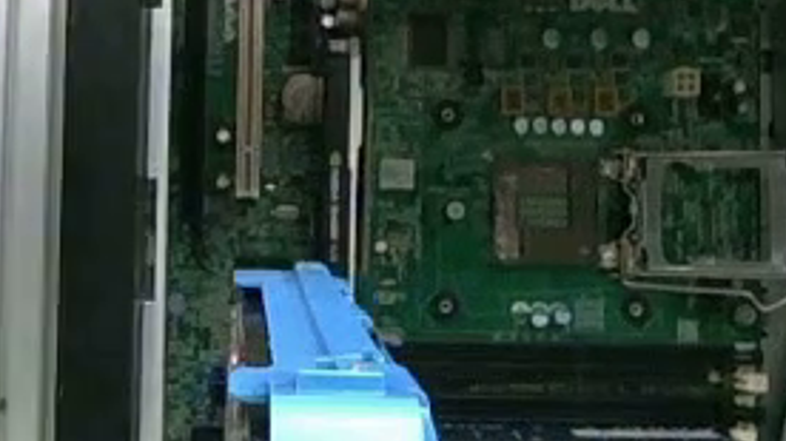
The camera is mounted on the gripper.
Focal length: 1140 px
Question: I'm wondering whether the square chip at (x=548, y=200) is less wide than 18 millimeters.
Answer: no

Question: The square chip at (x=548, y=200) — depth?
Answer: Estimated at 0.441 meters.

